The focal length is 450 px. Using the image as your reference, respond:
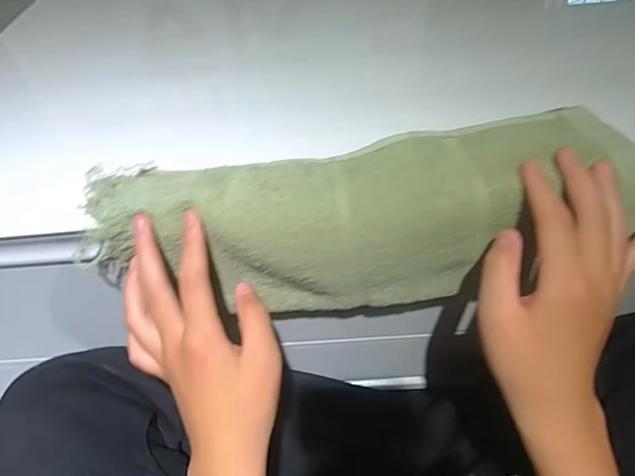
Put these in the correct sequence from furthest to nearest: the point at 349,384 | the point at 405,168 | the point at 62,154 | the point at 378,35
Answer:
the point at 378,35 → the point at 62,154 → the point at 349,384 → the point at 405,168

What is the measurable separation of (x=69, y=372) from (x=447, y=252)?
1.056 ft

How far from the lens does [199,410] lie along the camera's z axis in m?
0.287

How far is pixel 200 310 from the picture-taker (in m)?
0.285

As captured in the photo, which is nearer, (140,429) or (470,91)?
(140,429)

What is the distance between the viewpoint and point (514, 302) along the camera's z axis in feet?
0.924

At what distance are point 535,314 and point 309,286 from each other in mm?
155

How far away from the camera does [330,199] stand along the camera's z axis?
0.304m

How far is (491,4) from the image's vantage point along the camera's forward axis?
1237mm

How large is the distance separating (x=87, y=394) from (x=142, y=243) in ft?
0.512

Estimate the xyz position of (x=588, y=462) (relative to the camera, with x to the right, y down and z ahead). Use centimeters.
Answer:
(16.2, 13.5, 27.4)

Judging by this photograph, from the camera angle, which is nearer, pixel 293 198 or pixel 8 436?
pixel 293 198

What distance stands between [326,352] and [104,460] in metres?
0.234

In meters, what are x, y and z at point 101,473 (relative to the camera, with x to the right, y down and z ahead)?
(-0.166, 0.181, 0.336)

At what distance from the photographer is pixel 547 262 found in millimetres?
277

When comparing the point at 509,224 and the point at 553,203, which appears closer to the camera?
the point at 553,203

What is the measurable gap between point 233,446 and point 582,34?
5.663 feet

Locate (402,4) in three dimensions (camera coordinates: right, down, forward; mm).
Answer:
(219, -606, 1162)

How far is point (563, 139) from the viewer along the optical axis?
323 millimetres

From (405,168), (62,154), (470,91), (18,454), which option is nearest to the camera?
(405,168)

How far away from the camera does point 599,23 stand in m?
1.497

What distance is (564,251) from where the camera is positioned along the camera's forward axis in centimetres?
27.6

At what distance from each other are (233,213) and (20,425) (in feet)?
0.832
